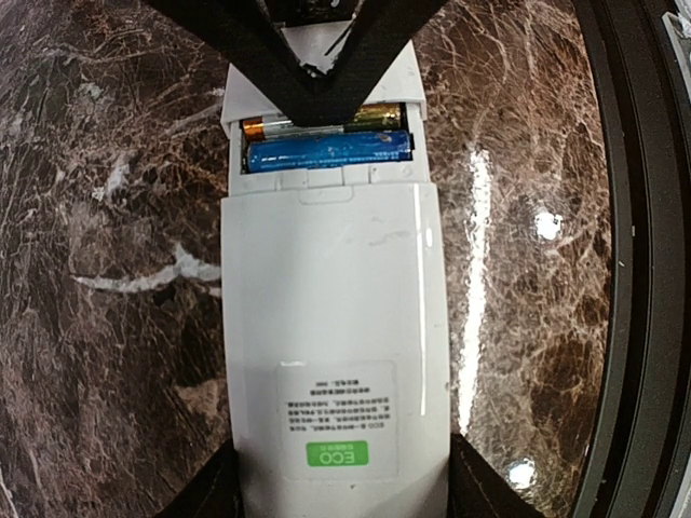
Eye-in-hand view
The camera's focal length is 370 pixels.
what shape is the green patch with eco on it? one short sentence it's a rectangle with rounded corners.
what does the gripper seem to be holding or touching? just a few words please a white remote control
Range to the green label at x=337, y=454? 8.0cm
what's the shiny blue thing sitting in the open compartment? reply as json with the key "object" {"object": "battery"}
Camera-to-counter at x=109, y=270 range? 10.8cm
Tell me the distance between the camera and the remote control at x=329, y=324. 8.4cm
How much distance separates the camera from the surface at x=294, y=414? 8.2cm
